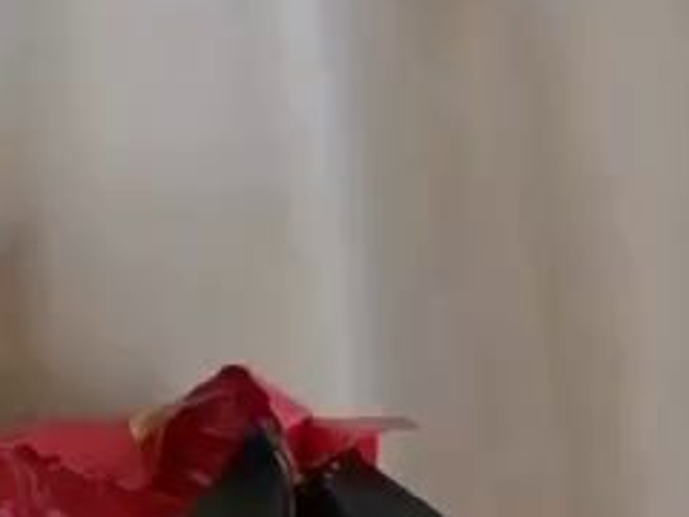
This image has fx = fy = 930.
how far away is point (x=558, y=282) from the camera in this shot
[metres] About 0.132 m
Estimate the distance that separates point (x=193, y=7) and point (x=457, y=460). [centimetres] About 7.1 cm
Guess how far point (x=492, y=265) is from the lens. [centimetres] About 13.1 cm
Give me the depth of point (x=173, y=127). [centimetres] About 12.4 cm
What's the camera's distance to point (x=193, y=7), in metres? About 0.125 m
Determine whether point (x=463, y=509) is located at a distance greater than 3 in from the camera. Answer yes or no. Yes
